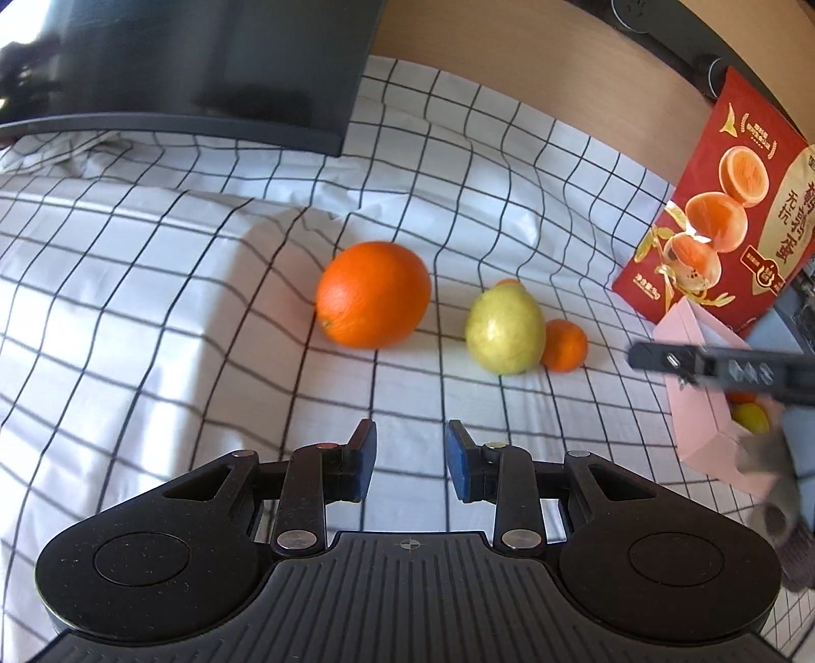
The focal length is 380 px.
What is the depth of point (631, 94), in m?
0.325
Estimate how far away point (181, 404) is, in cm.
16.8
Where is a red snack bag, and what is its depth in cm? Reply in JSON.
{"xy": [724, 214], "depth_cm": 31.8}
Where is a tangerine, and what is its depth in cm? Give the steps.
Location: (564, 346)
Edge pixels: (562, 373), (569, 321)
Size in pixels = sqrt((569 - 562)**2 + (373 - 321)**2) = 52 px
Physical size ~ 4.3 cm
Depth = focal length * physical size / size in pixels = 380 * 4.3 / 52 = 31.4 cm
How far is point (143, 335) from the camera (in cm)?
17.8
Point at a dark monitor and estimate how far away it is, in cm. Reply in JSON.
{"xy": [204, 67], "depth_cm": 21.0}
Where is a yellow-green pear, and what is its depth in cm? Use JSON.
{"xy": [505, 329], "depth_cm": 25.2}
